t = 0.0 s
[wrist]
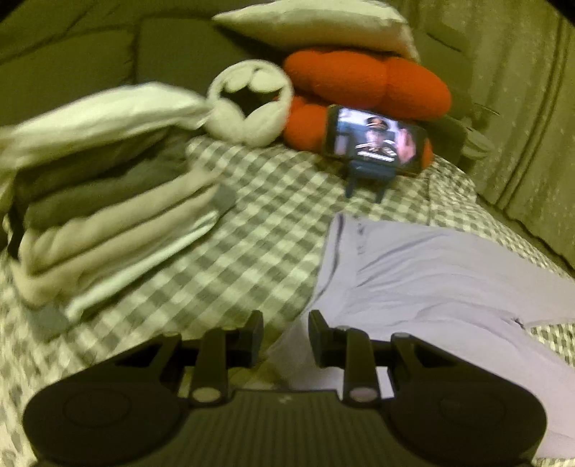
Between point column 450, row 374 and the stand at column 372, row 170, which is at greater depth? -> stand at column 372, row 170
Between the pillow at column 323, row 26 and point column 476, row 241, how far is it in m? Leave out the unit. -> 0.44
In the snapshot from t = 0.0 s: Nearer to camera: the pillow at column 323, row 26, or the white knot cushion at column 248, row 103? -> pillow
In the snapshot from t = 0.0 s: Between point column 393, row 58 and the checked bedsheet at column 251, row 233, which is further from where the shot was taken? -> point column 393, row 58
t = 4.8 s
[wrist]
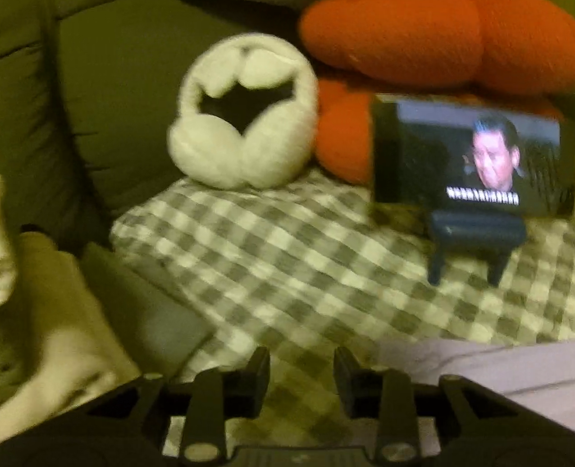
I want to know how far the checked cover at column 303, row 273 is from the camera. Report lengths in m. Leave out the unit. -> 0.26
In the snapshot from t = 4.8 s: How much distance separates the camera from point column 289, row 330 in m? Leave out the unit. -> 0.23
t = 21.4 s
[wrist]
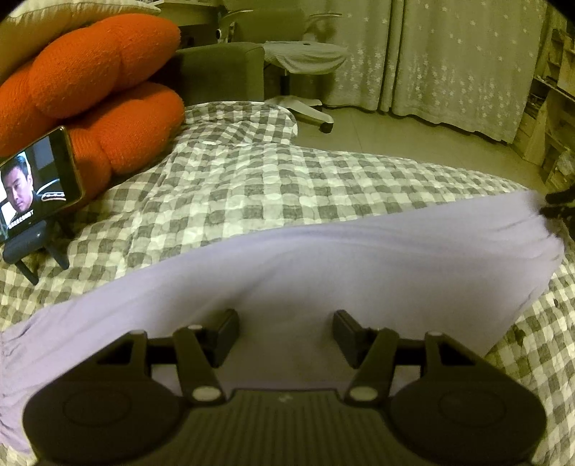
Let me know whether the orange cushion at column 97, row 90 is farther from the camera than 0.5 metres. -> No
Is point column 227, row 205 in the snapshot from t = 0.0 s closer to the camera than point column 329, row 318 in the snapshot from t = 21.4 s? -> No
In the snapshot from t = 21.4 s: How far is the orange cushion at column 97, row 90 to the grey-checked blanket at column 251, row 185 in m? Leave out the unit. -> 0.24
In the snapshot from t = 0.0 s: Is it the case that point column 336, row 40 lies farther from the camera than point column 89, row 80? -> Yes
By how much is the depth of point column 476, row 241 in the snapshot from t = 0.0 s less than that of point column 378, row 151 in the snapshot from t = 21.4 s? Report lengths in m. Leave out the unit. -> 0.84
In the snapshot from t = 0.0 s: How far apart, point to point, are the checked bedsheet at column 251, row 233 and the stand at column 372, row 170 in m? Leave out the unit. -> 0.20
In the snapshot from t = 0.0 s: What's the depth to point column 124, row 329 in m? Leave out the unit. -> 0.20
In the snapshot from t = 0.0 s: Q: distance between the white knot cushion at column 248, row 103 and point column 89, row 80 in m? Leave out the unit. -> 0.30
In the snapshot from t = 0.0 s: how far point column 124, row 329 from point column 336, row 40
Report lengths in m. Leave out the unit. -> 0.54
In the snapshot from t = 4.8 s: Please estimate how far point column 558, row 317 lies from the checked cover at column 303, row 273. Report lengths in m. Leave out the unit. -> 0.21
